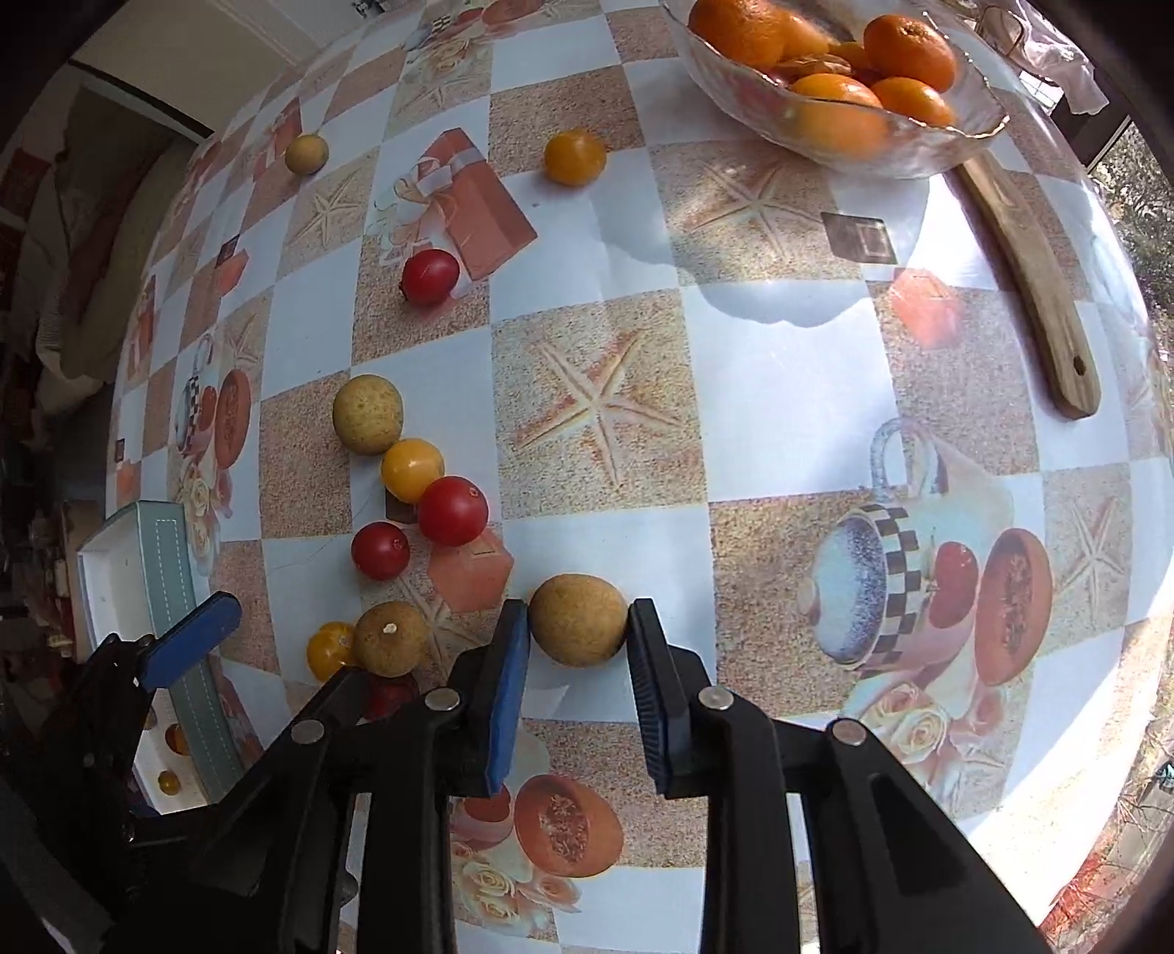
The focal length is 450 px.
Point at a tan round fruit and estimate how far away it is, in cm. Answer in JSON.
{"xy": [577, 614], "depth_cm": 11.0}
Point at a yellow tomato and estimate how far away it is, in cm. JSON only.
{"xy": [409, 465], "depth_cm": 13.1}
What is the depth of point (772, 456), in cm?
11.9
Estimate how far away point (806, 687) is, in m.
0.114
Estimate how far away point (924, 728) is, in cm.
10.1
